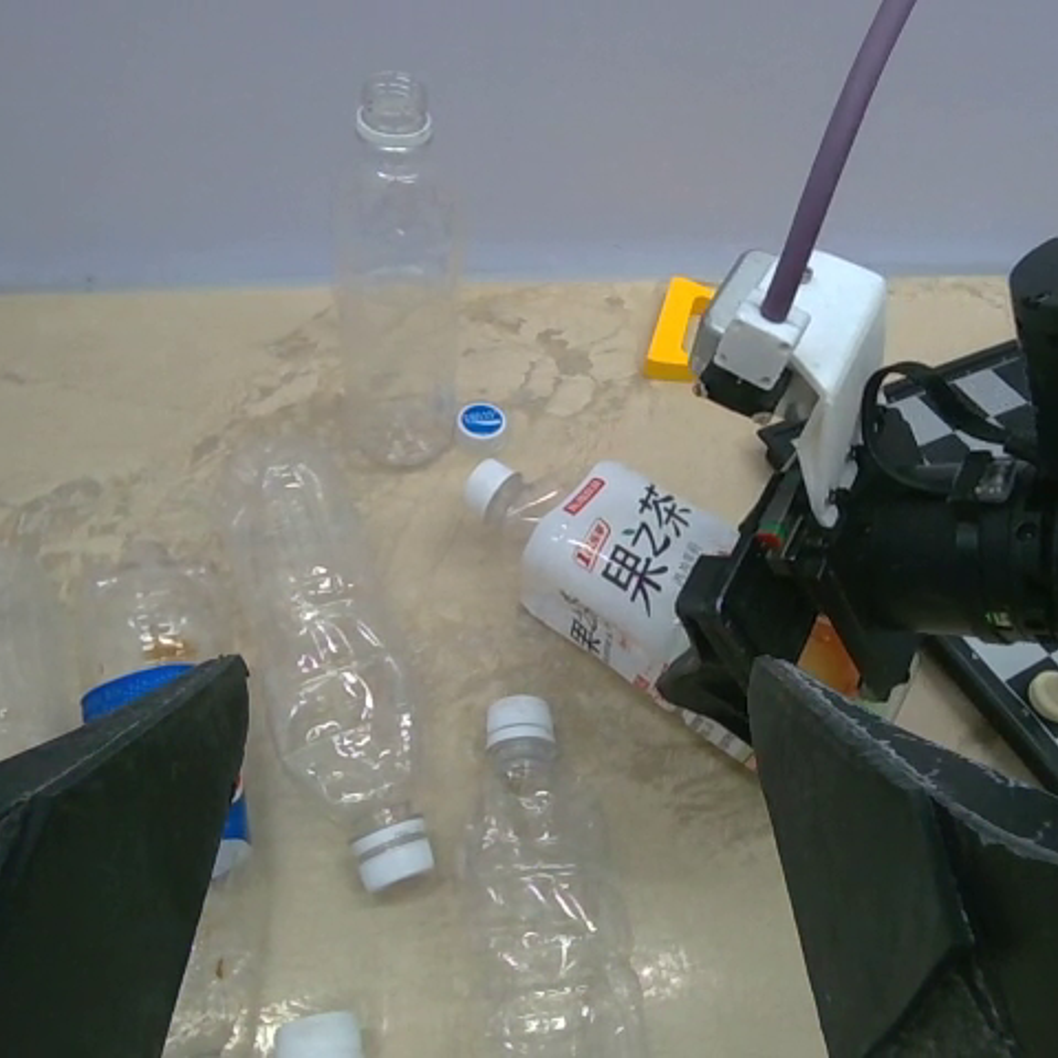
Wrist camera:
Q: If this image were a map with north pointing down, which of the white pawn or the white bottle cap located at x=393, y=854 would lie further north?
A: the white bottle cap
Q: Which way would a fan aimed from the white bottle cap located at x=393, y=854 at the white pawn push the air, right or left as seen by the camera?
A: right
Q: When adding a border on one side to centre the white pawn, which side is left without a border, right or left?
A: left
